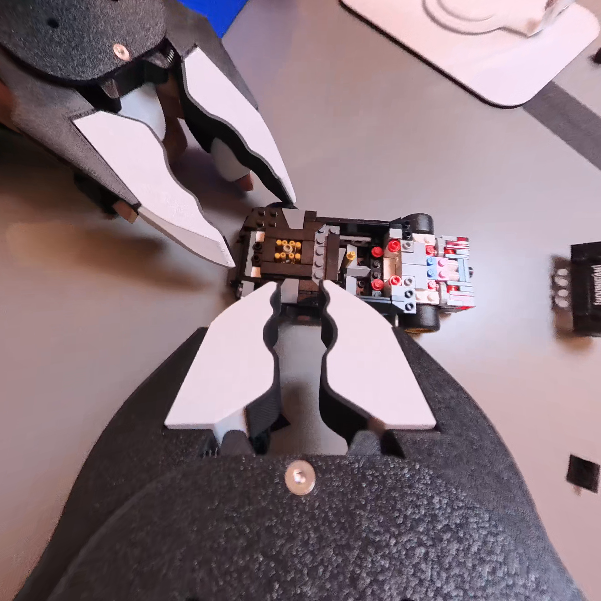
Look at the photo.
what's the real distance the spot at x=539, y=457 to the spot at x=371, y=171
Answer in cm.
23 cm
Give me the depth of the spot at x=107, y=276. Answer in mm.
185 mm, roughly.
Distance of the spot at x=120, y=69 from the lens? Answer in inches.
It's 5 in away.
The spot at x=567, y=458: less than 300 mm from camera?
Yes.
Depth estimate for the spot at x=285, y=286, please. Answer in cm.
I'd say 15 cm.
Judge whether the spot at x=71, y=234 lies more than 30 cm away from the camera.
No.
